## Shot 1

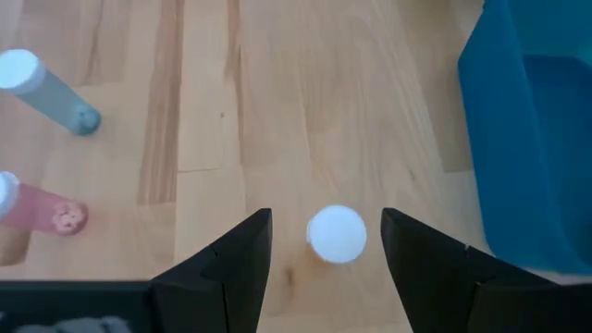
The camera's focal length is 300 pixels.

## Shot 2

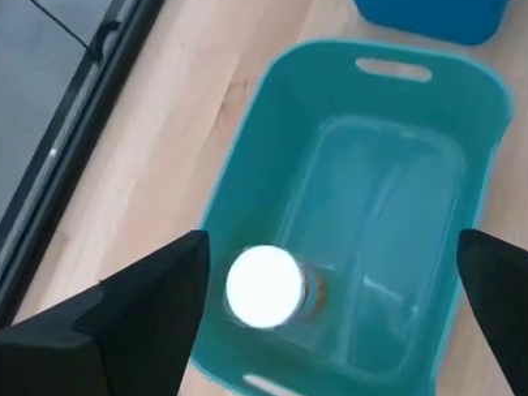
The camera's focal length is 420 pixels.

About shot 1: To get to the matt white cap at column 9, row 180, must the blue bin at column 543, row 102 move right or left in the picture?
left
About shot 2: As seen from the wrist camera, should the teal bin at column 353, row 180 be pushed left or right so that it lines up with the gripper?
left
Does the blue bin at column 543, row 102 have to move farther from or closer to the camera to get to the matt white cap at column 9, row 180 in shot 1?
closer
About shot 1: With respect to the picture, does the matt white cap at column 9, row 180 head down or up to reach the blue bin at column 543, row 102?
up
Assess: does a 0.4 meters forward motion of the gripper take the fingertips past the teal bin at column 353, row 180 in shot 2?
yes
